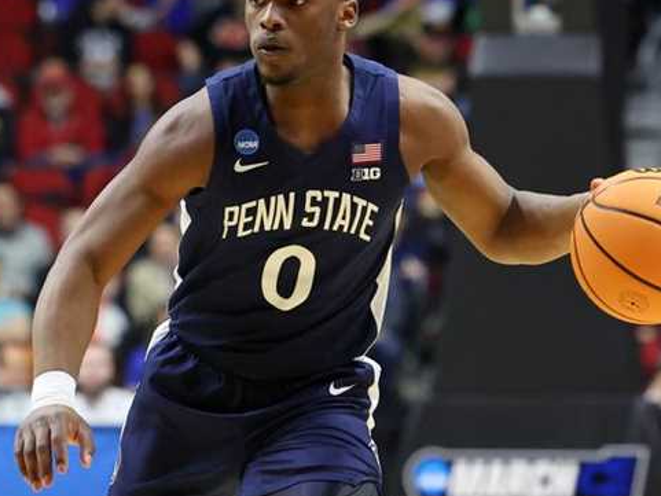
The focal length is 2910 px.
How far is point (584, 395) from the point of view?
16011 millimetres

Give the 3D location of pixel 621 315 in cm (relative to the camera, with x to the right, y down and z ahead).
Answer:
(71, 16, 713)

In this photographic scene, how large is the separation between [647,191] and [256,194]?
1.01 m

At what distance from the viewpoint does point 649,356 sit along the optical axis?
767 inches

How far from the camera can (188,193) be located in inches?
263

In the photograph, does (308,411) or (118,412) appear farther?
(118,412)

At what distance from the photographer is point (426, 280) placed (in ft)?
63.6

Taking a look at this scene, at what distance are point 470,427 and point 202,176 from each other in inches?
374

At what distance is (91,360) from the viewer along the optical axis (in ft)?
56.3

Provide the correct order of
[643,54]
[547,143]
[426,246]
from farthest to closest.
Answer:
1. [643,54]
2. [426,246]
3. [547,143]

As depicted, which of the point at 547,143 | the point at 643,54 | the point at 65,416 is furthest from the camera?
the point at 643,54

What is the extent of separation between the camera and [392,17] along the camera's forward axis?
20301 millimetres

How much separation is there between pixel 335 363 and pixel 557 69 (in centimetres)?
950

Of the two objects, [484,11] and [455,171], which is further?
[484,11]

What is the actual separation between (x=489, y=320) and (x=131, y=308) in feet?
13.6

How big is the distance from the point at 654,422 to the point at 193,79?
762 cm

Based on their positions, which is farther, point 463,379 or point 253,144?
point 463,379

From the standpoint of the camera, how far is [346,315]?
6.81 meters

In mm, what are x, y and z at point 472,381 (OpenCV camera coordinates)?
(778, 735, 16121)

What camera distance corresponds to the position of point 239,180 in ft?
21.7

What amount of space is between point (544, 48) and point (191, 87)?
21.7 feet

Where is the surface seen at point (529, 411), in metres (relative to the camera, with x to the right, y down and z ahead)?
(1.08, 0.89, 15.95)

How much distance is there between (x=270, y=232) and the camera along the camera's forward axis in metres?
6.64
